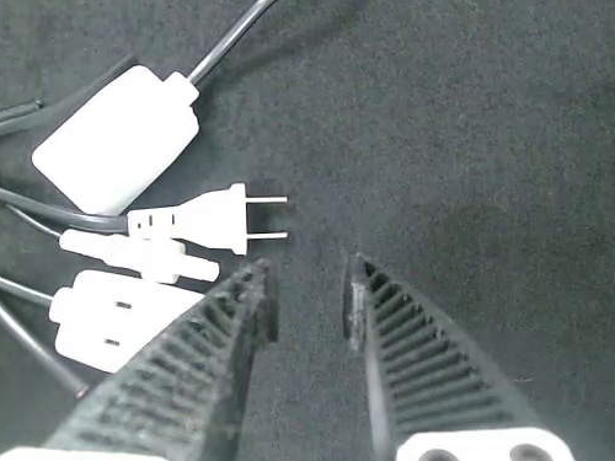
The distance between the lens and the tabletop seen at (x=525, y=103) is 8.1 inches.
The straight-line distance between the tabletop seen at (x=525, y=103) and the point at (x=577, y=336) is 3.4 inches.
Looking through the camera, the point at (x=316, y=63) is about 8.1 inches away.
